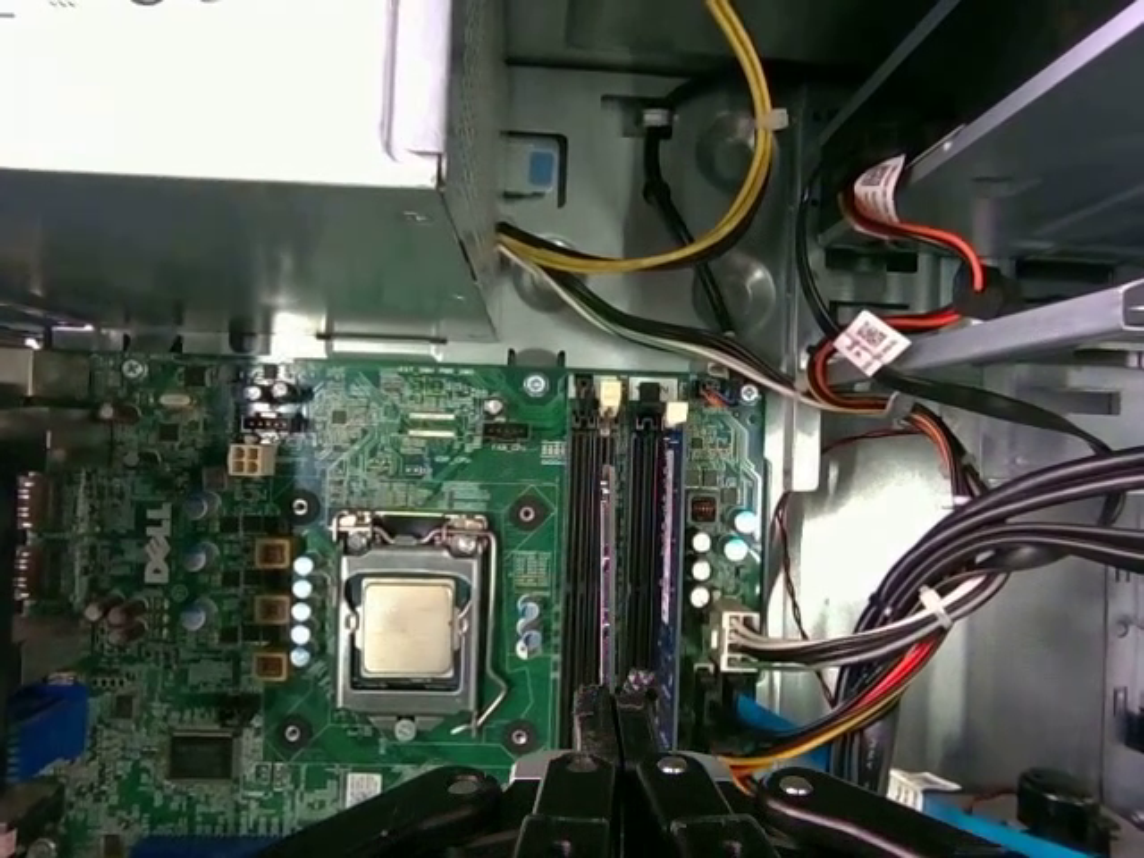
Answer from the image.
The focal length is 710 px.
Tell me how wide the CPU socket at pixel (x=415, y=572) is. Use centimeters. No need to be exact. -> 5cm
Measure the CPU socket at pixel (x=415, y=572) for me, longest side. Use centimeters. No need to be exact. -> 7cm
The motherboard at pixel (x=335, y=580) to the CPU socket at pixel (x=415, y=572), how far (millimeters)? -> 27mm
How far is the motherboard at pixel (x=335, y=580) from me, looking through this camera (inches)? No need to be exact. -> 9in
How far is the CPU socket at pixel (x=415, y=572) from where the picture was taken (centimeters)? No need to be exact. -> 23cm
